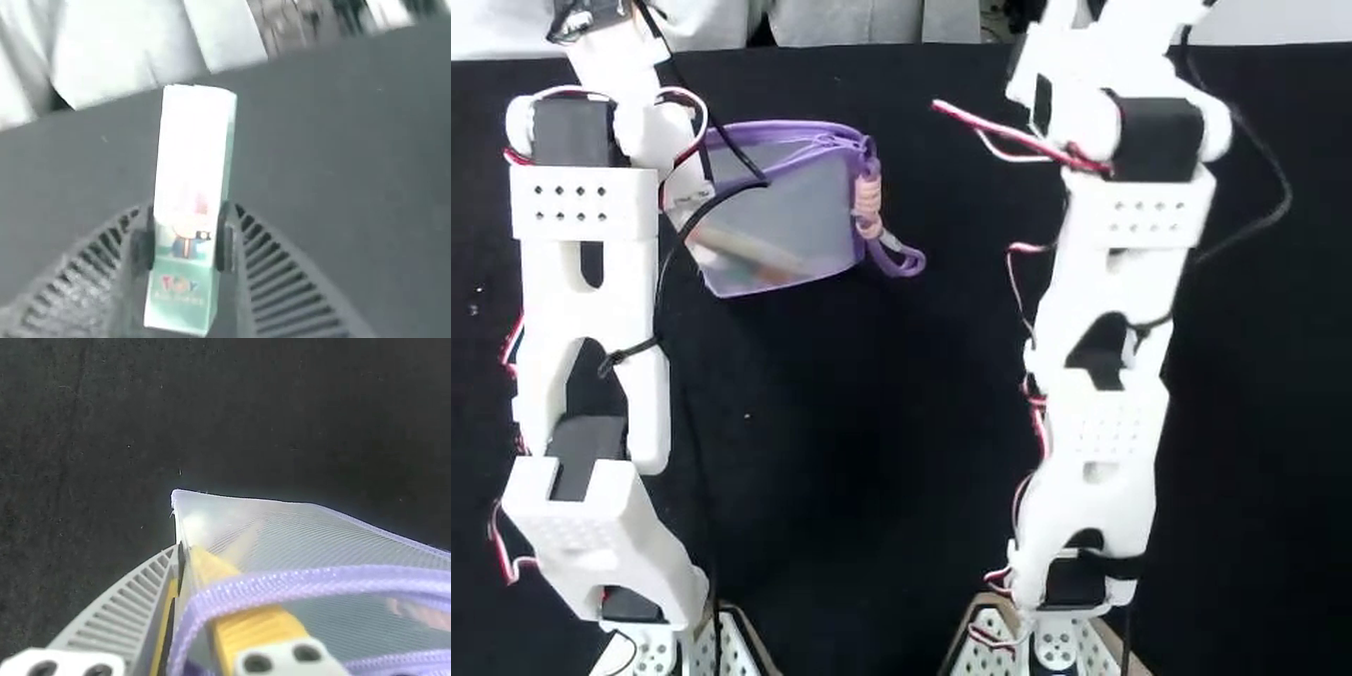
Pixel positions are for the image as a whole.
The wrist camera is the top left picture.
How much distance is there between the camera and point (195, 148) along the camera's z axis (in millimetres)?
132

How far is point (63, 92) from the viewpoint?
515mm

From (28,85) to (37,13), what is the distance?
3.23 inches

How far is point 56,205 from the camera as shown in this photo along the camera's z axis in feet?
1.36

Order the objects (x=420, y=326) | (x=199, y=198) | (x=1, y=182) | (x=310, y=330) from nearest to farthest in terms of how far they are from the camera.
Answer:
(x=310, y=330), (x=199, y=198), (x=420, y=326), (x=1, y=182)

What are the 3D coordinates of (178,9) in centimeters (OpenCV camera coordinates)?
(-4.9, -16.7, 48.6)

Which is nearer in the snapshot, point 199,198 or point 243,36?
point 199,198

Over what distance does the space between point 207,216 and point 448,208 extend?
256mm

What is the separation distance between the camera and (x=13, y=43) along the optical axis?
0.46 m

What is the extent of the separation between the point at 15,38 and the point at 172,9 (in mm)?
157

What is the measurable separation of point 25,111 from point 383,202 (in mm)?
378

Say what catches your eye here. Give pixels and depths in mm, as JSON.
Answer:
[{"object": "box", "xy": [191, 183], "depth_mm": 133}]

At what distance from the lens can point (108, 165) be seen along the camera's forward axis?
41.8 centimetres

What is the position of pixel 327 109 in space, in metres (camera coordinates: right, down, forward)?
(0.084, -0.049, 0.387)

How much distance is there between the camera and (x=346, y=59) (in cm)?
40.3

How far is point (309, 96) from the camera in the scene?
39.6cm

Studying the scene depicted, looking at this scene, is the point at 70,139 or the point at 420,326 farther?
the point at 70,139

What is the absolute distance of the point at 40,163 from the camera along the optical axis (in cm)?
43.8
